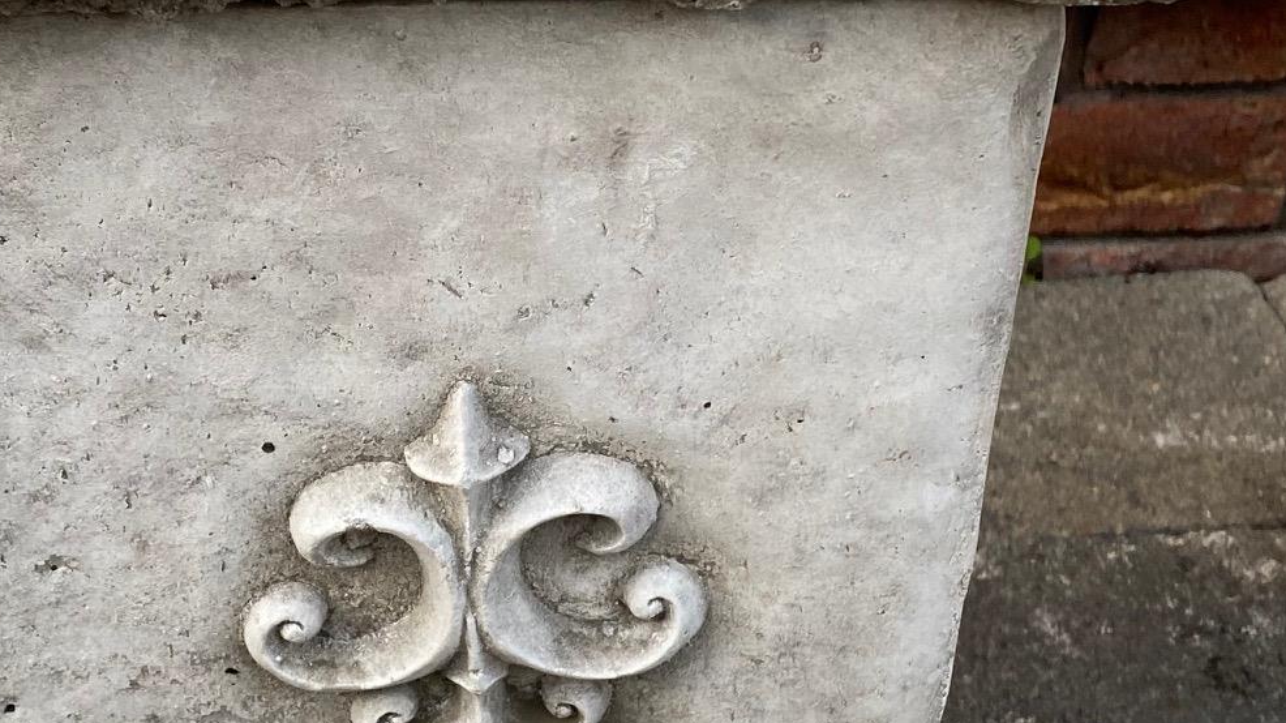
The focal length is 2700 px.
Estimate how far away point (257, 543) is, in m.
0.57
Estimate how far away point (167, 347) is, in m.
0.54
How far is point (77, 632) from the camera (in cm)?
58.2
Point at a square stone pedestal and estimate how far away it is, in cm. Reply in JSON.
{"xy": [464, 359], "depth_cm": 54.8}
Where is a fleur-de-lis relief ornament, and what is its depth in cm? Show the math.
Location: (480, 591)
Opposite edges: (249, 617), (691, 570)
Size in pixels = √((691 - 249)² + (617 - 570)²) = 444 px
Real size ≈ 9.5 cm
Depth = focal length · real size / size in pixels = 2700 · 9.5 / 444 = 57.8 cm
